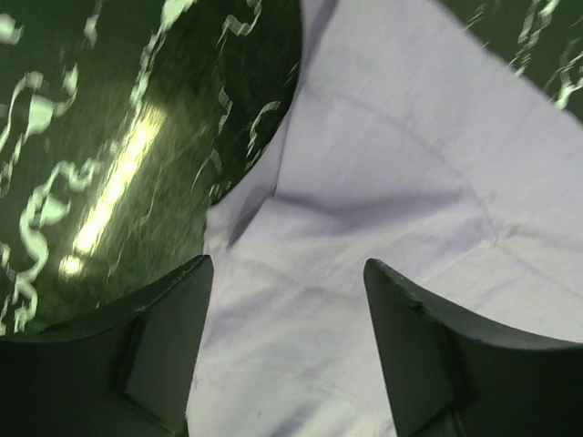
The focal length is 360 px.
Please report the distance between the lens and the lavender cloth seen at 383,181.
=> It's about 27.4 centimetres away.
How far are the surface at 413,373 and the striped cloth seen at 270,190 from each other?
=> I can't answer that: there isn't a striped cloth in the photo.
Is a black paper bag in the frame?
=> No.
